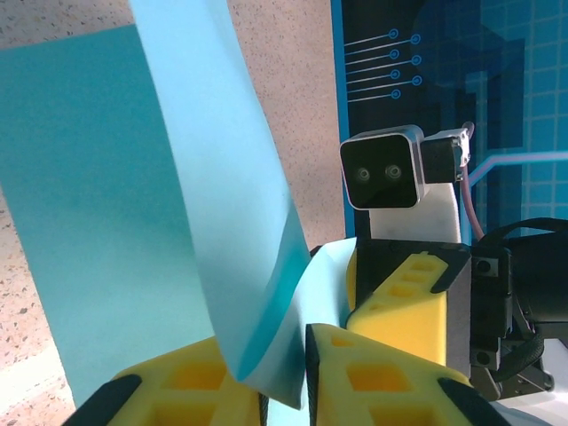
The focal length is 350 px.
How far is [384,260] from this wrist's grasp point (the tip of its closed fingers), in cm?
11.3

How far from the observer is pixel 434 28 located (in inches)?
23.78

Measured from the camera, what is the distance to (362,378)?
2.74 inches

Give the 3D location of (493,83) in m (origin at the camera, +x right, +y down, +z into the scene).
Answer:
(0.353, -0.217, 0.578)

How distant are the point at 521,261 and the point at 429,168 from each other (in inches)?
3.74

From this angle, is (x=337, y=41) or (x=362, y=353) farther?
(x=337, y=41)

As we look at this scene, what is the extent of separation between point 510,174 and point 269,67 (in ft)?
1.481

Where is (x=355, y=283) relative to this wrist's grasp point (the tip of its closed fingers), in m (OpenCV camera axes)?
(0.036, 0.003, 0.089)

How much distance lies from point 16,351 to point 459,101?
0.677 m

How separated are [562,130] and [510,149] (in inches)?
2.87

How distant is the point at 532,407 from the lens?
0.922 feet

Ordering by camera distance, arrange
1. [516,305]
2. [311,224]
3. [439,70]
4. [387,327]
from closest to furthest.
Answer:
[387,327], [516,305], [311,224], [439,70]

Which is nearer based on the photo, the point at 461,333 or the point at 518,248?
the point at 461,333

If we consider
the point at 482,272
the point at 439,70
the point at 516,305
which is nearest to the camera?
the point at 482,272

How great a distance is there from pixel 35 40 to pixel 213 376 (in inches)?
9.22

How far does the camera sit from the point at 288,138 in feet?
1.564

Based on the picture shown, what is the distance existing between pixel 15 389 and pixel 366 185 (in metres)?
0.231

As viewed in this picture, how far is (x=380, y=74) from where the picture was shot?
65.8 centimetres

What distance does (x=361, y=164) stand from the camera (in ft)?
0.630

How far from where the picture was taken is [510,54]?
0.560m

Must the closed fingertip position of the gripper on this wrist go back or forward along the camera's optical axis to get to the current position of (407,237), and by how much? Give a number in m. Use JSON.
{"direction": "forward", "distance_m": 0.100}

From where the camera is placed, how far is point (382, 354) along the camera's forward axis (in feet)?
0.231

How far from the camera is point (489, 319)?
0.167 m

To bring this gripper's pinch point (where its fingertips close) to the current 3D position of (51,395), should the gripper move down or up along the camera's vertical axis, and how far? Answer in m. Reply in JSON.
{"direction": "down", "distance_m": 0.079}

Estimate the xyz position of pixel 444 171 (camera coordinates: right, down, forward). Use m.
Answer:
(0.081, -0.021, 0.175)

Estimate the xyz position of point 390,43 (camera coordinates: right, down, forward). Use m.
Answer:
(0.200, -0.315, 0.641)

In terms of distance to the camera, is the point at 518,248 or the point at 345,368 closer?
the point at 345,368
